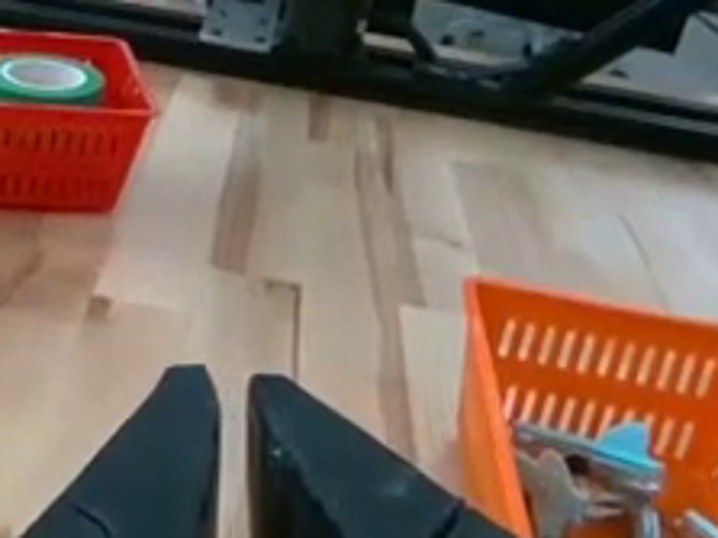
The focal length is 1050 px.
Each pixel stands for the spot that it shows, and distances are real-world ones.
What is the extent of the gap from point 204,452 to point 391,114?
55.4cm

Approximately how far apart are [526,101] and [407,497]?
23.35 inches

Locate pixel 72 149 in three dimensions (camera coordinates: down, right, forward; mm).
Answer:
(-50, -121, 426)

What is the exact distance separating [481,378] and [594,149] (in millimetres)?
351

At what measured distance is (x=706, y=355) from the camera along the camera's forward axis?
376 millimetres

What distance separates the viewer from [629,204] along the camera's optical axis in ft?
1.905

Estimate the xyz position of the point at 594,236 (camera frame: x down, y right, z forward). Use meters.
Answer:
(-0.016, 0.110, 0.539)

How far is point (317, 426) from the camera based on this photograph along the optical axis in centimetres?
9.3

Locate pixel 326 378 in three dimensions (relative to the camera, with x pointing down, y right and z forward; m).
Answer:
(0.039, -0.013, 0.382)

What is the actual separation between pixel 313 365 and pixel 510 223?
0.583 feet

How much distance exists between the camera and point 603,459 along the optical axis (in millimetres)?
340

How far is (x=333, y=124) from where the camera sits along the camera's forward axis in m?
0.600

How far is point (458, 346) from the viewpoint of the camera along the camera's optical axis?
421 mm

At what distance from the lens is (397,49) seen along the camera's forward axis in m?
0.660

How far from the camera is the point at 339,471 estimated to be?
0.273ft

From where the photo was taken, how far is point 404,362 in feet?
1.322

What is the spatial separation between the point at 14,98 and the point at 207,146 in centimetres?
12.1
